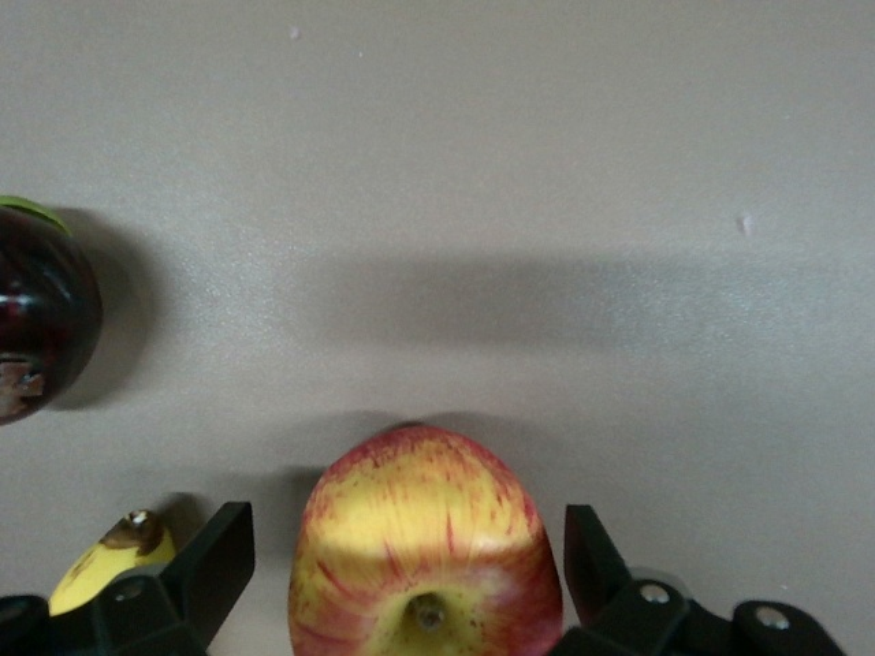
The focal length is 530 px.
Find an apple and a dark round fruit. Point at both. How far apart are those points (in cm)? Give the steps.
Apple: at (425, 547), depth ≈ 11.6 cm
Dark round fruit: at (34, 328), depth ≈ 13.0 cm
Gap across the image ≈ 10.8 cm
Depth gap = 13.0 − 11.6 = 1.4 cm
Distance = √(gap across the image² + depth gap²) = √(10.8² + 1.4²) = 10.9 cm
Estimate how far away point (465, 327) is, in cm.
17.7
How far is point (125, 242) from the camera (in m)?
0.167
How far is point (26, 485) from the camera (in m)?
0.171
